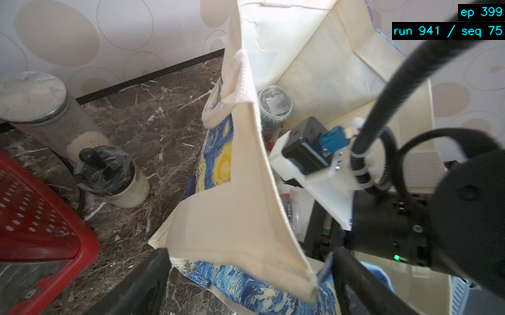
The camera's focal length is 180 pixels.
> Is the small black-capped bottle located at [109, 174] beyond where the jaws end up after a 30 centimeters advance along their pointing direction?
no
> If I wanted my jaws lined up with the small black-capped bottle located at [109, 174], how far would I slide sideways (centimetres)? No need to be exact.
18 centimeters left
